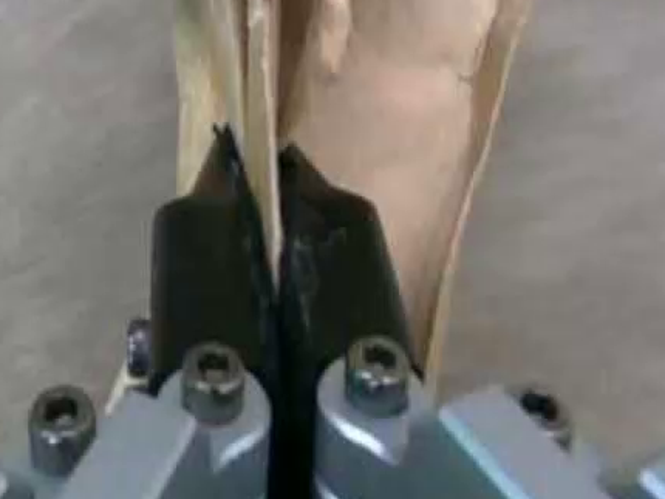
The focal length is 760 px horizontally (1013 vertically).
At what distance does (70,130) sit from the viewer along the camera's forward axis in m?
0.186

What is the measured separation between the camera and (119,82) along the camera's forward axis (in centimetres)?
19.0

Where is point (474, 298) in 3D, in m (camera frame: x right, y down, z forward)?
(0.034, 0.009, 0.198)

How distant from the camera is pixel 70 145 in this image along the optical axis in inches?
7.32

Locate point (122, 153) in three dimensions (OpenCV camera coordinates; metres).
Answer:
(-0.054, -0.018, 0.188)

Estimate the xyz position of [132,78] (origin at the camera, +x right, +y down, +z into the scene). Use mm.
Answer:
(-52, -34, 190)

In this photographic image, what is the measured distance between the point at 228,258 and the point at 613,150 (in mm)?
129

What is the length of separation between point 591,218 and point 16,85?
14.9cm

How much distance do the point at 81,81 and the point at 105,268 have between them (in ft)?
0.124

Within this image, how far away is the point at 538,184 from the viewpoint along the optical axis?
0.669ft

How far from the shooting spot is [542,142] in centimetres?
20.5

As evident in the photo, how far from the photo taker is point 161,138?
0.190 meters

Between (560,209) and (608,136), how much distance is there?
1.9 cm

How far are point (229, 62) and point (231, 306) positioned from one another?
38mm

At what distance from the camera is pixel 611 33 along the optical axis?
212 millimetres

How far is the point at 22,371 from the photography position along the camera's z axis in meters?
0.179

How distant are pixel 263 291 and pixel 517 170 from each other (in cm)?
11.0

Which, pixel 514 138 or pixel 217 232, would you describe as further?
pixel 514 138

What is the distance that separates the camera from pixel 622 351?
0.665 ft
